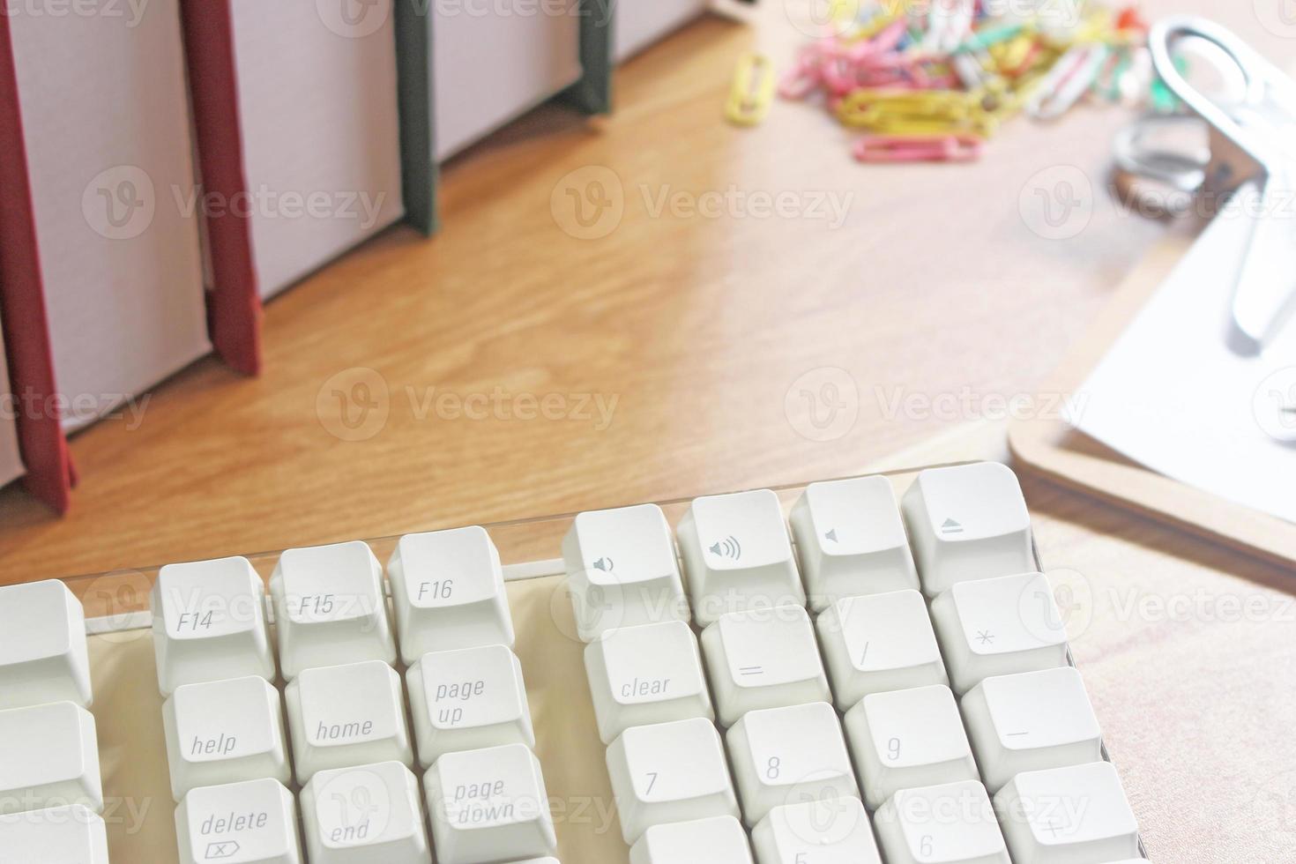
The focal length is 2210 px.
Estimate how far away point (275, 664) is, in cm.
31.2
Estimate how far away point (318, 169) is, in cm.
38.5
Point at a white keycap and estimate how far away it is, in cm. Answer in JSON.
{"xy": [210, 623], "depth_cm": 30.7}
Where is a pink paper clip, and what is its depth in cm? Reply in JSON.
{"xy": [918, 148], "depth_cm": 43.4}
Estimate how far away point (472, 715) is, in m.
0.30
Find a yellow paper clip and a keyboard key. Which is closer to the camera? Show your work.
Yellow paper clip: at (915, 112), depth ≈ 43.8 cm
Keyboard key: at (1031, 723), depth ≈ 31.0 cm
Compare the depths: 31.0 < 43.8
Answer: keyboard key
